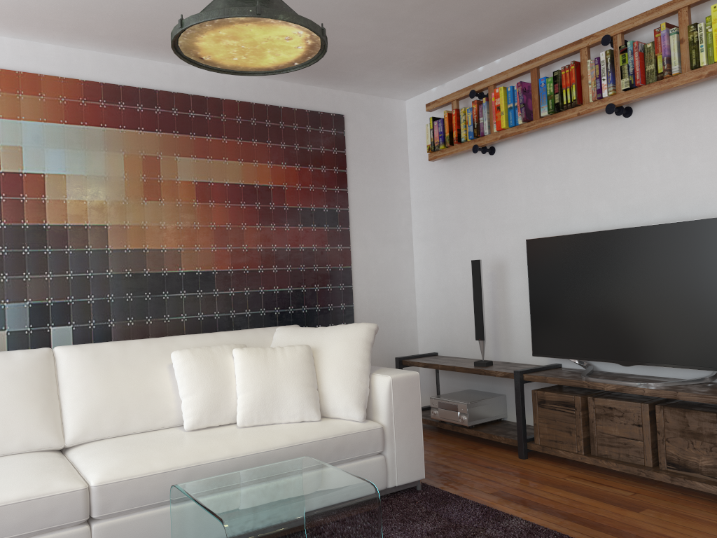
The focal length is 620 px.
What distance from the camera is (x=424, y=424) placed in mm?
4584

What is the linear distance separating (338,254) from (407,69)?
1.38m

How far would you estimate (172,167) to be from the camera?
389 centimetres

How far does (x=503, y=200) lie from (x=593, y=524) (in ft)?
7.13

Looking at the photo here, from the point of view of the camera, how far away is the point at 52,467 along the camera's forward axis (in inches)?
93.3

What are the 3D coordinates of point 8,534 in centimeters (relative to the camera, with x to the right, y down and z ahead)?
(-117, 89, 207)

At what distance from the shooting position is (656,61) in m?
3.08

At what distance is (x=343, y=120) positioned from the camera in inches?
182

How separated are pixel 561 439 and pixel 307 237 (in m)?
2.13

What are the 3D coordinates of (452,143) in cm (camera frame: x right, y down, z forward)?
(66, -87, 432)

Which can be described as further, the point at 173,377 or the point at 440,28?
the point at 440,28

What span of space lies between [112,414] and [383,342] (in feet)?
7.68

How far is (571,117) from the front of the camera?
3499 millimetres

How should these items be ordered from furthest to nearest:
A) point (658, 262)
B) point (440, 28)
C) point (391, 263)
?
point (391, 263) > point (440, 28) > point (658, 262)

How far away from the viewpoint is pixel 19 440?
2.57 meters

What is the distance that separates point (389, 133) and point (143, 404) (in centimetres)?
290

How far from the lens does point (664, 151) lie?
3212 millimetres

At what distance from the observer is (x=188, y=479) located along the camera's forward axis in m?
2.41

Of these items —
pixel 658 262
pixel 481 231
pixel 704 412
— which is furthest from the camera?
pixel 481 231

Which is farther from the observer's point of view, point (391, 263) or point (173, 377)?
point (391, 263)

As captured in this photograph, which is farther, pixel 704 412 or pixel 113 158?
pixel 113 158

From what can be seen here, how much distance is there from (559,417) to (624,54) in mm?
1942

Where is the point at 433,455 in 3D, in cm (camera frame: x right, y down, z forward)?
(45, 112, 374)
